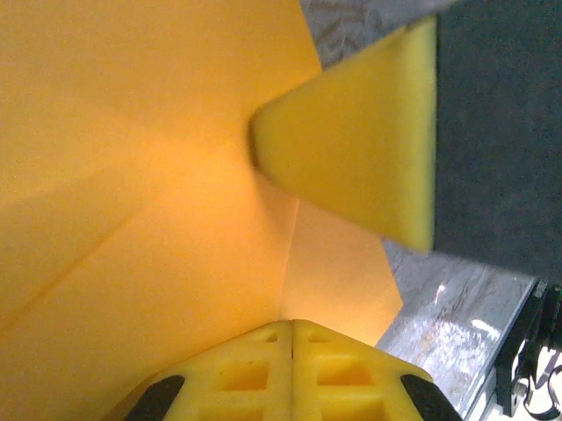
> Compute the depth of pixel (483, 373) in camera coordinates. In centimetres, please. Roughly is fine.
23
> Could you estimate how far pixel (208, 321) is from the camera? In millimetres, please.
76
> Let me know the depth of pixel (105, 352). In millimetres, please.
63
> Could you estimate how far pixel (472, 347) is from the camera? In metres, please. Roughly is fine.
0.21
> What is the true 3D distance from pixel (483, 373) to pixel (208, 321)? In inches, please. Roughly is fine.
9
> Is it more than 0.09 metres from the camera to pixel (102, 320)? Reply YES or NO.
NO
